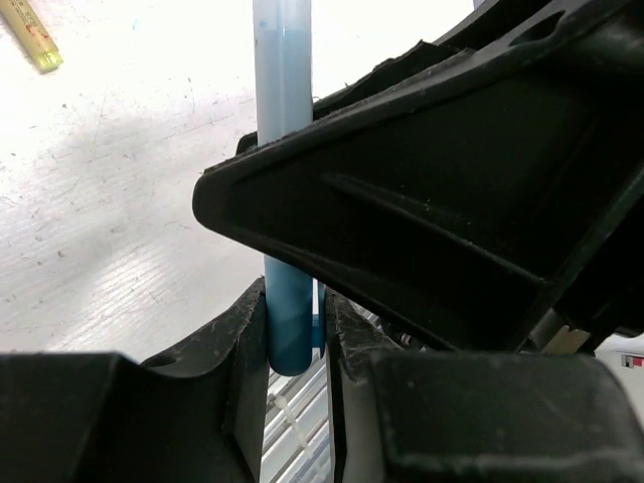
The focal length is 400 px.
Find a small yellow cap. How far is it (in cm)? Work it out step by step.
Pixel: (47, 60)
Edge pixels: (37, 66), (60, 55)
Size in the image = √((60 − 37)² + (66 − 55)²) = 25 px
Real size ≈ 1.1 cm
Distance = focal length × real size ÷ size in the image = 400 × 1.1 ÷ 25 = 17.6 cm
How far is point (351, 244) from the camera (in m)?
0.088
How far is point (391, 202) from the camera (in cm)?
8.1
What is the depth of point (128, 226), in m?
0.214
